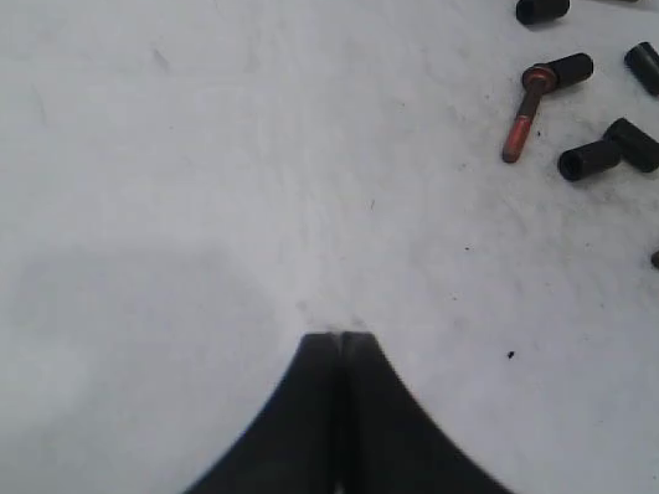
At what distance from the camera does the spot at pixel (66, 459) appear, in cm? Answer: 19.6 cm.
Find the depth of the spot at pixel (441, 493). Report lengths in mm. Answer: 69 mm.
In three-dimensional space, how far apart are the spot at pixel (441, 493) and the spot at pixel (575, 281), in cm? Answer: 25.4 cm.
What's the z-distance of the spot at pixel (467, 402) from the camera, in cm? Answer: 25.1 cm.
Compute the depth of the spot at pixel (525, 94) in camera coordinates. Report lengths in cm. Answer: 34.0 cm.
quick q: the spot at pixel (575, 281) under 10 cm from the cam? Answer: No.
